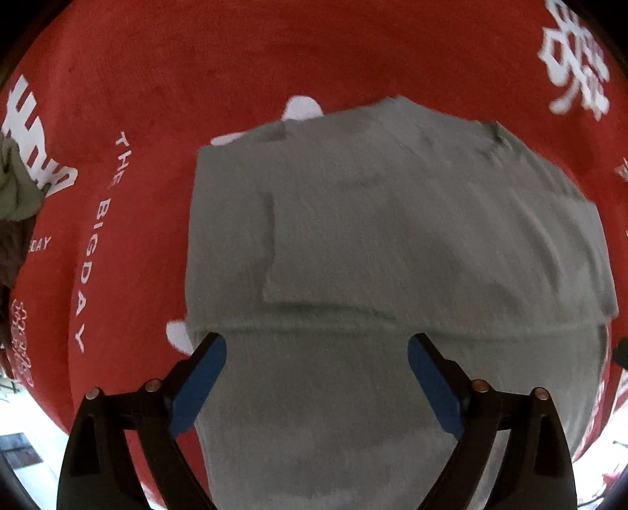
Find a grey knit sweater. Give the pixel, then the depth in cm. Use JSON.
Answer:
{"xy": [393, 243], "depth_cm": 15.7}

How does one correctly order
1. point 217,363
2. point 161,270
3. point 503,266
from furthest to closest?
point 161,270 → point 503,266 → point 217,363

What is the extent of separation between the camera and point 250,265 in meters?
0.16

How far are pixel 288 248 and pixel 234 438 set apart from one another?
138 millimetres

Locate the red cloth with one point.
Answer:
(275, 51)

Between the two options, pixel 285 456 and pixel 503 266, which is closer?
pixel 285 456

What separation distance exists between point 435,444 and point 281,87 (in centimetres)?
31.9

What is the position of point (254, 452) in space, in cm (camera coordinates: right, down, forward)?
(-4.0, 12.3, 12.2)

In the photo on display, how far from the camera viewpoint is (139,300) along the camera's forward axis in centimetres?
17.2

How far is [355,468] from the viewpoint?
11.4 cm

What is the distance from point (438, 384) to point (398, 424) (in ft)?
0.23

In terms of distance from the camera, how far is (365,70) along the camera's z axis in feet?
0.54

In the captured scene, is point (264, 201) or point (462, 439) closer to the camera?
point (462, 439)

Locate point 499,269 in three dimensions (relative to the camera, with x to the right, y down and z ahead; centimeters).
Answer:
(14.0, 0.2, 14.6)

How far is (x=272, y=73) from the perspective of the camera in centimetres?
16.9

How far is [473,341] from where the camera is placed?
5.23 inches

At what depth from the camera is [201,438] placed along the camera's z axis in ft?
0.42

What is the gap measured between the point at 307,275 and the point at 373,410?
0.10 meters

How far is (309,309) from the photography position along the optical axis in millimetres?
148
